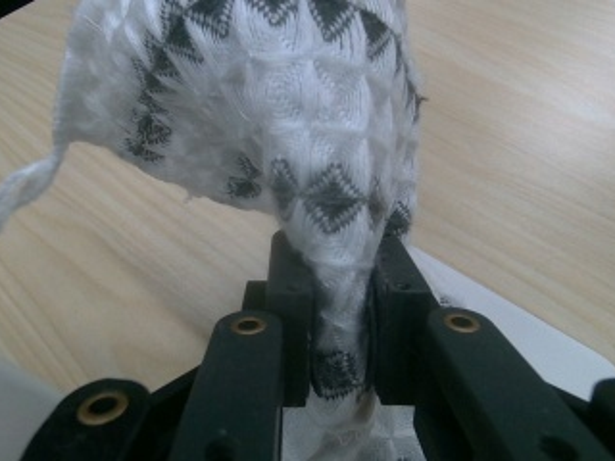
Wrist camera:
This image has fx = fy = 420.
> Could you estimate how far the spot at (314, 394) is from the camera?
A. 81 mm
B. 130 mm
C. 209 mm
A
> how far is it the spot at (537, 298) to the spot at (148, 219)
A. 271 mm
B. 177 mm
B
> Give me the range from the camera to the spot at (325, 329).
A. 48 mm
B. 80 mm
B
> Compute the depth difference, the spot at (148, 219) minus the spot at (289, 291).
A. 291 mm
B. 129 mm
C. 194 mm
B
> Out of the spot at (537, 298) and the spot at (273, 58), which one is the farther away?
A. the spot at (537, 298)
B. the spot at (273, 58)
A
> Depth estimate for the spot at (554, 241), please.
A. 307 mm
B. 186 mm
B
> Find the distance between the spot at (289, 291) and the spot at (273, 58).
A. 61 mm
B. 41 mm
B
